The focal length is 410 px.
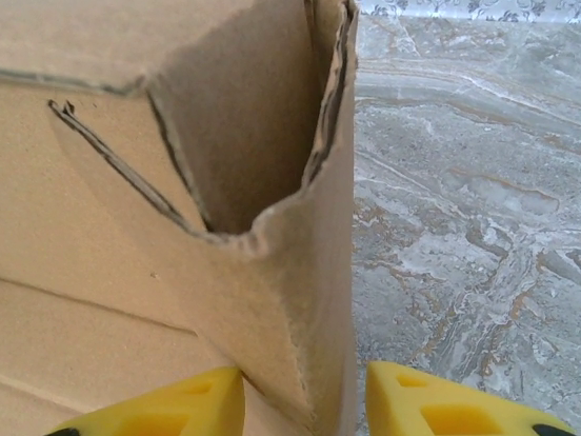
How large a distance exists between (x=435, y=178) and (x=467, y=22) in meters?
0.171

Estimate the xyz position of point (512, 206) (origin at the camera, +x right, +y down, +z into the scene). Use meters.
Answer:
(0.136, -0.007, 0.248)

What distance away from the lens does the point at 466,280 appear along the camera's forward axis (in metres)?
0.228

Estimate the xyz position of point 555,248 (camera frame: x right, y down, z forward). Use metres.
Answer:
(0.152, 0.017, 0.230)

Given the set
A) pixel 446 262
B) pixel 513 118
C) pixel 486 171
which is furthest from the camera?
pixel 513 118

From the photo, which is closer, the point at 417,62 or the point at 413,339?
the point at 413,339

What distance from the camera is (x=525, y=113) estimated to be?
28.6 centimetres

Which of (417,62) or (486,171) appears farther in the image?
(417,62)

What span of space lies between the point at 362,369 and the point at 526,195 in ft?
0.489

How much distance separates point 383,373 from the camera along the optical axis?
0.082 m

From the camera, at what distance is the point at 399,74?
0.326 metres

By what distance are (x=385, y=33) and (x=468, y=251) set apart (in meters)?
0.217

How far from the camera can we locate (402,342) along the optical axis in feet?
0.706

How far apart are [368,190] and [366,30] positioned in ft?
0.571

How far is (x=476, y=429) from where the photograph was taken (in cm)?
6.9

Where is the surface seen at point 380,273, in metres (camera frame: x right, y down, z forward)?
(0.053, 0.032, 0.238)

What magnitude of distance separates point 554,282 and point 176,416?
222mm

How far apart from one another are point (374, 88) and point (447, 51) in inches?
2.87

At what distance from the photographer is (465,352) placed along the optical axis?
20.8 centimetres

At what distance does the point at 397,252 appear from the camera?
244mm

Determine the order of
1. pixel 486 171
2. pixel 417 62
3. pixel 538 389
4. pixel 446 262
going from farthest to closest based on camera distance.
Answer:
pixel 417 62
pixel 486 171
pixel 446 262
pixel 538 389

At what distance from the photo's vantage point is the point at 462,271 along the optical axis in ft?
0.759

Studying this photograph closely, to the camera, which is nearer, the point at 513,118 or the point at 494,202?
the point at 494,202
